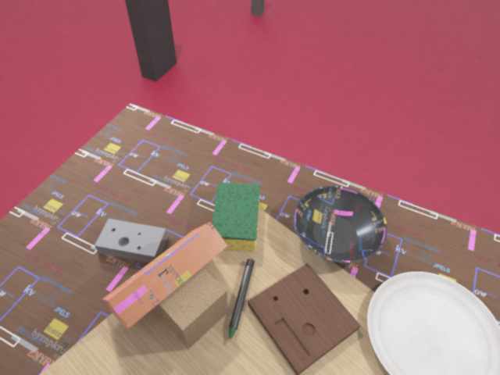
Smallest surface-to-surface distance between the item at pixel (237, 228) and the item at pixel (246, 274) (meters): 0.02
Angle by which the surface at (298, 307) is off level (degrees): 0
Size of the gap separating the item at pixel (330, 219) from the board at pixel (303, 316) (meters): 0.02
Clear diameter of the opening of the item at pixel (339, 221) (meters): 0.14
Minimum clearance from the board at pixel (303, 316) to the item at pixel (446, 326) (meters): 0.01
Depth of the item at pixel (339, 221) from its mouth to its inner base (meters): 0.04
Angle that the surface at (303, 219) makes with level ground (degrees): 44
